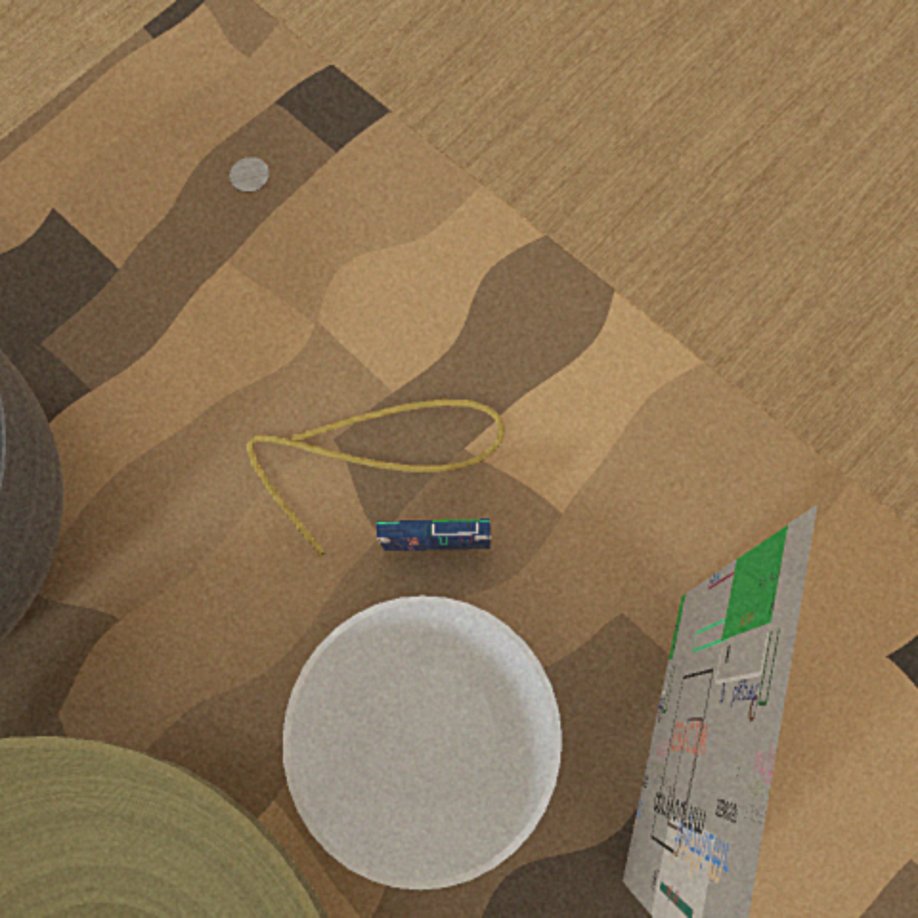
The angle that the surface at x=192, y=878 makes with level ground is 31 deg.
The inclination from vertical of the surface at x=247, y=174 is 90 deg.
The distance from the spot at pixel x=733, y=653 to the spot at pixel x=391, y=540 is 16.3 centimeters.
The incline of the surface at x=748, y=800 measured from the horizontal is 90 deg.
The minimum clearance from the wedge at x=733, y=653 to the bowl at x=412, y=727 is 4.0 centimeters.
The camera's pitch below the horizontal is 73 deg.
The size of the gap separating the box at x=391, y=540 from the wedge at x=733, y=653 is 9.1 centimeters.
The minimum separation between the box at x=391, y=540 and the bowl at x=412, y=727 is 2.9 centimeters.
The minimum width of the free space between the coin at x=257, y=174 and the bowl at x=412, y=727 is 24.7 centimeters.
